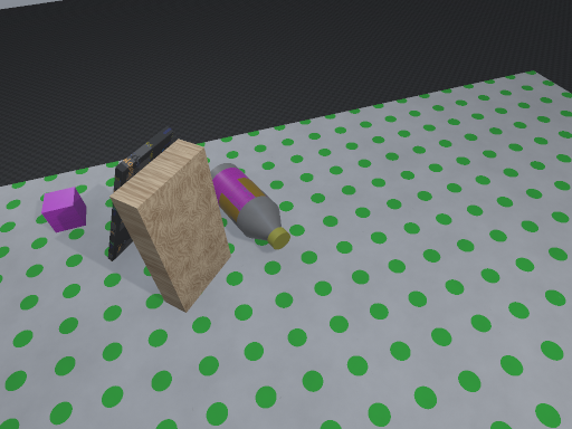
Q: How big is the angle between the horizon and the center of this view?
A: Approx. 47 deg.
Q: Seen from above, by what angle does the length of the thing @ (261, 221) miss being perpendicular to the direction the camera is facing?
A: Approx. 53 deg.
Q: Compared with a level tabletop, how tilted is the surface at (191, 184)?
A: Approx. 90 deg.
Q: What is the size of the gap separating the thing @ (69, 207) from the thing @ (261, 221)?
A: Approx. 20 cm.
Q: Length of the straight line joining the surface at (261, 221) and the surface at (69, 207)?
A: Approx. 30 cm.
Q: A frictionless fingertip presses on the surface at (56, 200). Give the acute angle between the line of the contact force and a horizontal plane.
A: Approx. 90 deg.
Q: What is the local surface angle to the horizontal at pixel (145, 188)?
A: Approx. 0 deg.
